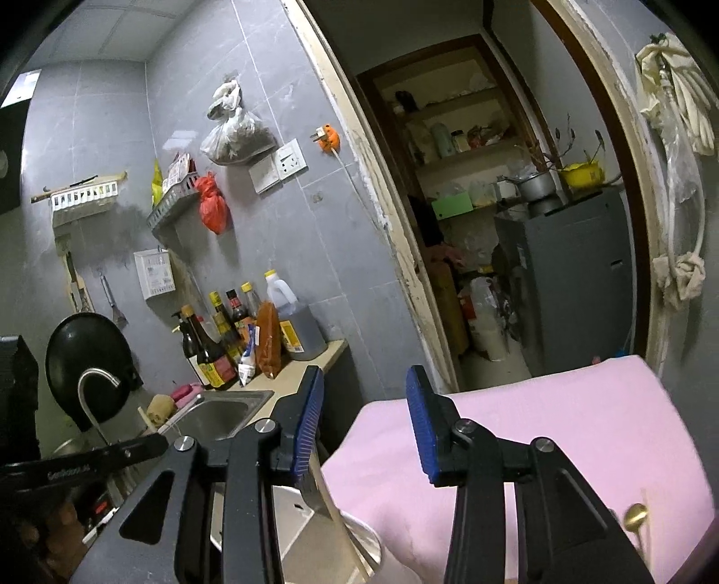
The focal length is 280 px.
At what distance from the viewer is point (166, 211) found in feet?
2.25

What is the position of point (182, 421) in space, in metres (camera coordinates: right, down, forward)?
(-0.520, 0.345, 0.624)

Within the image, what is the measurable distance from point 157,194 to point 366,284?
2.503 feet

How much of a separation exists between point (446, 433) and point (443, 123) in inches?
78.81

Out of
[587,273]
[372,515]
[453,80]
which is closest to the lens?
[372,515]

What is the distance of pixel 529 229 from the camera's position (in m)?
0.79

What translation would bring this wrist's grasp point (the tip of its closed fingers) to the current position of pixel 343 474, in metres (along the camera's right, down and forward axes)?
(-0.025, 0.183, 0.174)

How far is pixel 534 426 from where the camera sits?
25.7 centimetres

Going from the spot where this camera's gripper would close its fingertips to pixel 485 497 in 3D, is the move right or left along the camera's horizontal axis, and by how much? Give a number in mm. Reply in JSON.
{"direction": "right", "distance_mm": 29}

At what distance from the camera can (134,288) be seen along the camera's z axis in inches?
26.42

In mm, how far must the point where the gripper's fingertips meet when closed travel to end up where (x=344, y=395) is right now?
763

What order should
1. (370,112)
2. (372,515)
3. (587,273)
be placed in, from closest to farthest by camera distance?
(372,515), (370,112), (587,273)

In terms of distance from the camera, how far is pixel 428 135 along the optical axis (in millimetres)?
1571

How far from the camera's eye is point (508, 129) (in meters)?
1.36

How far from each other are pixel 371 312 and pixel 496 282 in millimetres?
1149

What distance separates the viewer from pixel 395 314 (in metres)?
0.69

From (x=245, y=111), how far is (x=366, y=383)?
84.6 centimetres

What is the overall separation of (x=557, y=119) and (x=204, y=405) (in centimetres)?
194.9

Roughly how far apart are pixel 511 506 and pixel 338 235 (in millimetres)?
630

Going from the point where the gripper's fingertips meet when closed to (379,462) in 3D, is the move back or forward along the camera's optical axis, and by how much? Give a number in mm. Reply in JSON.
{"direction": "forward", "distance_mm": 172}

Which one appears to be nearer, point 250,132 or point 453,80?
point 250,132

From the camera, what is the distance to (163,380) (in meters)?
0.70

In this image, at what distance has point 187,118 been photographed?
2.164ft

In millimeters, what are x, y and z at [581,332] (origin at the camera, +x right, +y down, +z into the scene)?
(880, 119, 840)

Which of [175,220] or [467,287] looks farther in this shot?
[467,287]

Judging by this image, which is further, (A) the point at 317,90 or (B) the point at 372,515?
(A) the point at 317,90

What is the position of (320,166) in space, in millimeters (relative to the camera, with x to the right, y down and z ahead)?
(-98, -327, 604)
